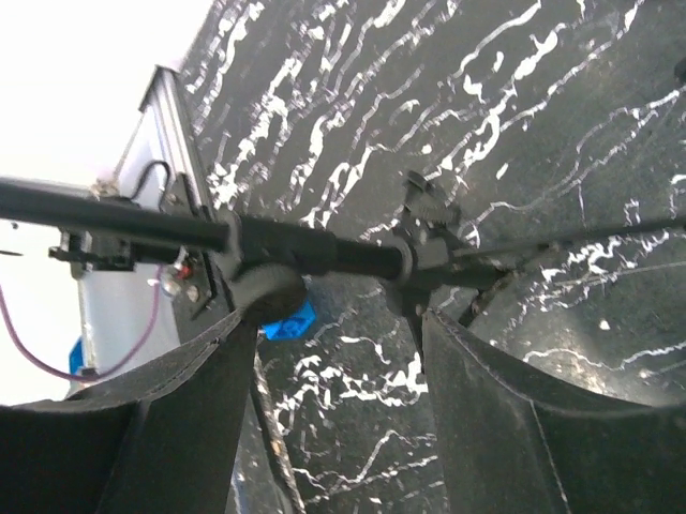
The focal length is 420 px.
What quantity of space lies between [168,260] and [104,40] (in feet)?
1.131

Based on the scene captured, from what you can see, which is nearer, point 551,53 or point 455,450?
point 455,450

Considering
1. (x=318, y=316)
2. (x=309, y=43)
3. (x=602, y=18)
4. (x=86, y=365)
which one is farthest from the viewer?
(x=86, y=365)

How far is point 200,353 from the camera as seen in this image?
0.098m

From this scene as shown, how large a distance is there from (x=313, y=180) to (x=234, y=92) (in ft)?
0.649

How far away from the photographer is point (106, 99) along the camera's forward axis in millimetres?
672

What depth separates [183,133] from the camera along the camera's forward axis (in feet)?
1.940

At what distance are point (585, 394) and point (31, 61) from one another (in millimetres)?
766

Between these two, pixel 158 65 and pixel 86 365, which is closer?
pixel 158 65

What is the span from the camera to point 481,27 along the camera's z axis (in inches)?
10.52

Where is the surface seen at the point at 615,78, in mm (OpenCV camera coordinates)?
(139, -93, 211)

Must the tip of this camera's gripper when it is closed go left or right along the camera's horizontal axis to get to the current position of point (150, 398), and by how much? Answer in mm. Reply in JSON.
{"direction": "left", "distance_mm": 31}

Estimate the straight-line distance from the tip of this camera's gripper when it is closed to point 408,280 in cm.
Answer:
3.9

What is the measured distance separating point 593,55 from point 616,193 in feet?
0.250

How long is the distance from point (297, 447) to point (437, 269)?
0.881 ft

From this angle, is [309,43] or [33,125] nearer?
[309,43]

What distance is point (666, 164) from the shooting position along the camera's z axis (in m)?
0.195

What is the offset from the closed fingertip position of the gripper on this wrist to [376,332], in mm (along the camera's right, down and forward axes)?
(26, 33, 166)

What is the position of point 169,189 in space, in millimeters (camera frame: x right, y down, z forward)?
(-245, -102, 591)

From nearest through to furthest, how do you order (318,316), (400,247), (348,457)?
(400,247) → (348,457) → (318,316)

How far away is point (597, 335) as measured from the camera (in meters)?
0.211

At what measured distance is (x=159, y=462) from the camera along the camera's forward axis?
0.069 meters

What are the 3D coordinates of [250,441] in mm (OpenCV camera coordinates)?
(-96, 186, 431)

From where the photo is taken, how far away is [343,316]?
341 mm

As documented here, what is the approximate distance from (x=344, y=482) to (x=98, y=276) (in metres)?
0.738

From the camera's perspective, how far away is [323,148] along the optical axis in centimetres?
37.1

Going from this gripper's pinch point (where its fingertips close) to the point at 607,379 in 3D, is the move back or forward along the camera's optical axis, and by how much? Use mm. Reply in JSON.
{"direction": "forward", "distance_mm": 57}
